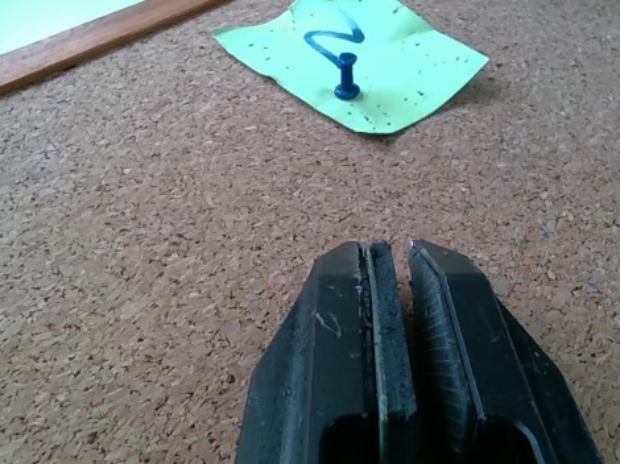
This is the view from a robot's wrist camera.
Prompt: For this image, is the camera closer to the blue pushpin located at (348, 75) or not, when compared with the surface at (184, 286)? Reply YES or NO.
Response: NO

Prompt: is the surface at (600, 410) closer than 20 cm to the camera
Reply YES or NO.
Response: YES

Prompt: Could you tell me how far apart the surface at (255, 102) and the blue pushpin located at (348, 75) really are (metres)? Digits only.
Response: 0.028

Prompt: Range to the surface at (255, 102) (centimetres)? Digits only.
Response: 15.2

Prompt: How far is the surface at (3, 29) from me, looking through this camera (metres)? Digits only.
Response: 0.177

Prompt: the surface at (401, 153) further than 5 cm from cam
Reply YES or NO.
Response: YES

